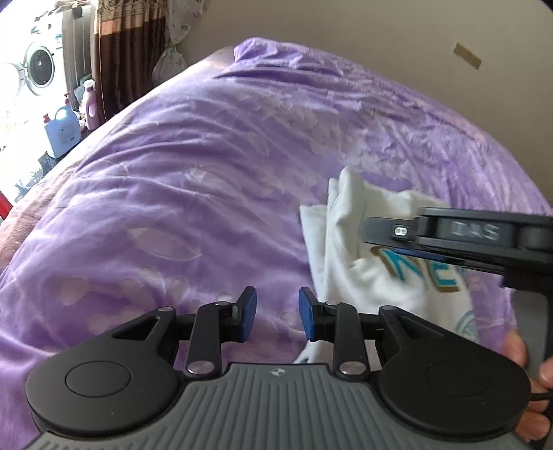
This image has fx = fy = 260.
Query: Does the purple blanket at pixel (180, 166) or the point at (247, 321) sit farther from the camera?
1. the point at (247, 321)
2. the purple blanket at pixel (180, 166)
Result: 2
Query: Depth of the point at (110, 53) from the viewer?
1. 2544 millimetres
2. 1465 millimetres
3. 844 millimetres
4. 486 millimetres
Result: 3
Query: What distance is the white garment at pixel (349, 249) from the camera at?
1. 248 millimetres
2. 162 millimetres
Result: 1
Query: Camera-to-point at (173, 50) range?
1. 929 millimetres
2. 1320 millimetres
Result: 2
